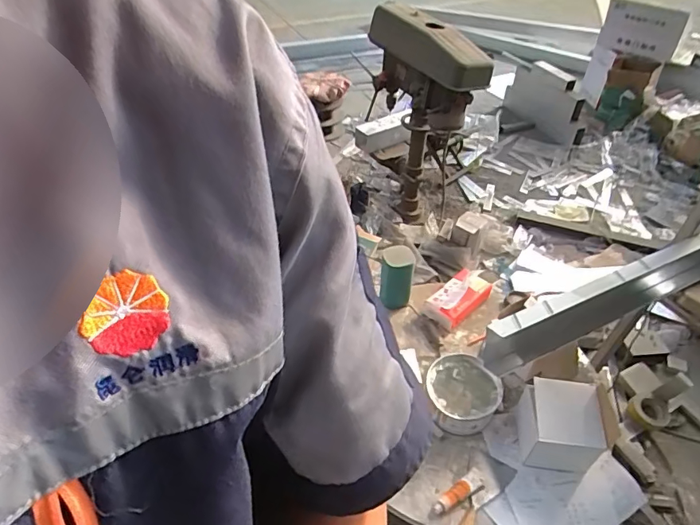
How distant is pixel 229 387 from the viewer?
0.578 feet

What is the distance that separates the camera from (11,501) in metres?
0.14

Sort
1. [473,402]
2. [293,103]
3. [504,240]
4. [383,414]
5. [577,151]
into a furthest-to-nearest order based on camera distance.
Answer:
[577,151] > [504,240] > [473,402] > [383,414] > [293,103]

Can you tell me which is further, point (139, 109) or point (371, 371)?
point (371, 371)

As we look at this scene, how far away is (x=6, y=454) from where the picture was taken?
14.5cm

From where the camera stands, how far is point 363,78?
2.23 m

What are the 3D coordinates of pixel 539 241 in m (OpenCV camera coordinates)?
(0.808, -0.090, 2.030)

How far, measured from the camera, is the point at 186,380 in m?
0.17

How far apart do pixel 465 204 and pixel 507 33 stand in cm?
103.2

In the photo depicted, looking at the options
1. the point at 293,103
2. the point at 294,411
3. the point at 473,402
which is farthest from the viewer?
the point at 473,402

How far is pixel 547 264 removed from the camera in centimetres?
197.8

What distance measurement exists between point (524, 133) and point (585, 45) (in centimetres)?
50.8

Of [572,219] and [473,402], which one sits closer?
[473,402]

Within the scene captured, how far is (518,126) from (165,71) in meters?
2.69

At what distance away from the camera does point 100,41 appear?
0.16m

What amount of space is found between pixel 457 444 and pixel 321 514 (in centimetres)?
74.8

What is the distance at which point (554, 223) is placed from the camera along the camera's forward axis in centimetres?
210.1

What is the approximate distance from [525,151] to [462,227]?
74.0 cm

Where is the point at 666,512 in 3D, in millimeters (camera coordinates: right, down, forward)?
(861, 679, 1294)

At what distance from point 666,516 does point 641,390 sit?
1.225 feet

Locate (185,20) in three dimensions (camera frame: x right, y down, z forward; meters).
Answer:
(-0.058, -0.085, 0.167)

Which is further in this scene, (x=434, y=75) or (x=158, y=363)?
(x=434, y=75)

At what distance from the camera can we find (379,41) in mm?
1769
